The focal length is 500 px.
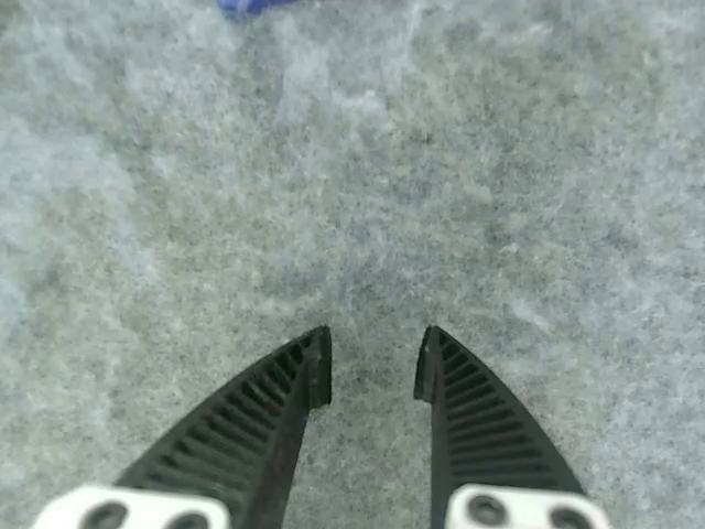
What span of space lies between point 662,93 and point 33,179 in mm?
175

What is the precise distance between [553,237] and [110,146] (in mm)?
122

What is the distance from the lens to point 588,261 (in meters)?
0.148

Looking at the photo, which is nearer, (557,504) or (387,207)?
(557,504)

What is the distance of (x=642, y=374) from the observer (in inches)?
5.98

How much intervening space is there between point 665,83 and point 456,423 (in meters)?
0.123

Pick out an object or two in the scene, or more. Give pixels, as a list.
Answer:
- purple triangle (248, 6)

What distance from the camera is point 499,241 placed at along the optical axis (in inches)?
5.63

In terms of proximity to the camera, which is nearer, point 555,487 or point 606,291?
point 555,487

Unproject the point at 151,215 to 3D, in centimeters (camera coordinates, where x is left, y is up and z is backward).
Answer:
(5.0, 1.1, -12.7)

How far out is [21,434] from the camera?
0.125 metres

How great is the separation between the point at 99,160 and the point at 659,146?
157 mm

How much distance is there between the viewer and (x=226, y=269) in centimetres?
13.1

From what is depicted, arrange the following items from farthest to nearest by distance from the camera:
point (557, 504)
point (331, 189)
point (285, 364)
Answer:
point (331, 189), point (285, 364), point (557, 504)

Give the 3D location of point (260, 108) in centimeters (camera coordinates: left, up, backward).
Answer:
(2.3, 3.9, -13.1)

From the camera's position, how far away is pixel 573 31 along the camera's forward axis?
14.3 cm

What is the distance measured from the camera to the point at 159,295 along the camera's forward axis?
0.422 ft

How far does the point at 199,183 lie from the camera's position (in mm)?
129
